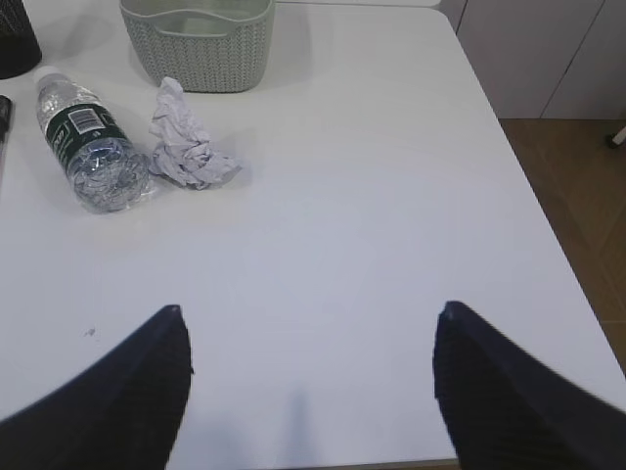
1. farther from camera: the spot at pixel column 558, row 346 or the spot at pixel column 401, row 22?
It would be the spot at pixel column 401, row 22.
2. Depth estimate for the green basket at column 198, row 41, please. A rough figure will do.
18 inches from the camera.
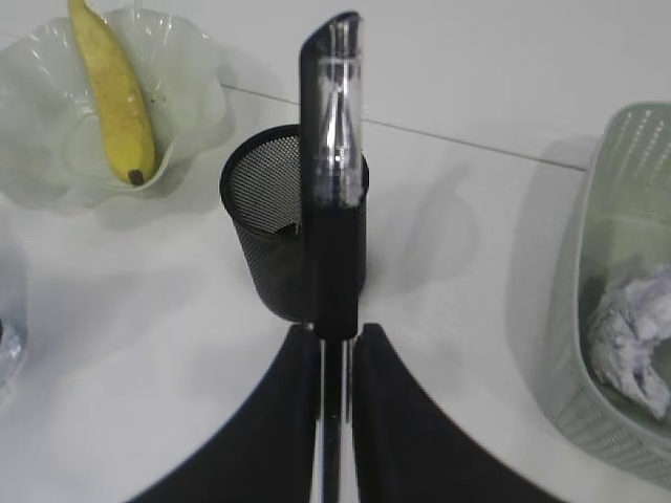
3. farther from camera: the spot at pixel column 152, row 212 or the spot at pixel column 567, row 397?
It would be the spot at pixel column 152, row 212.
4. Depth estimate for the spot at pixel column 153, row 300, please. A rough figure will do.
14 inches from the camera.
